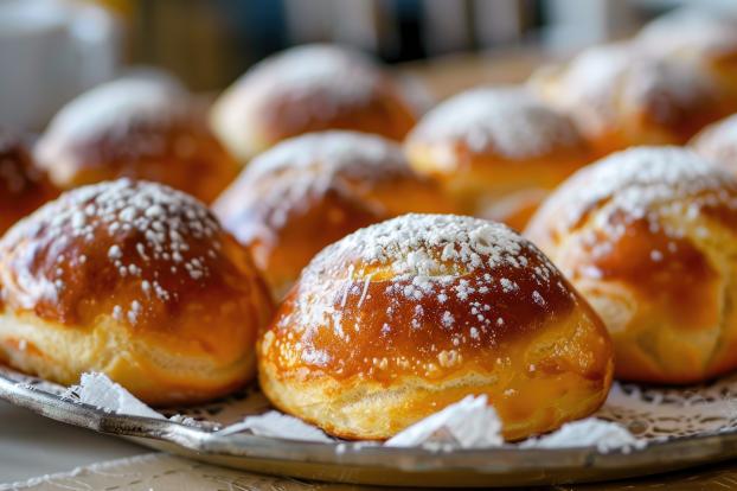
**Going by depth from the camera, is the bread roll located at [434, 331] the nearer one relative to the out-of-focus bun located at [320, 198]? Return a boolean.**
true

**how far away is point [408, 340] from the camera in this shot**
35.6 cm

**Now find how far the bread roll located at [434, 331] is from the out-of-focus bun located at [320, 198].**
11.1 cm

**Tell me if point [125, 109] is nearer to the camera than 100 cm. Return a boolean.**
true

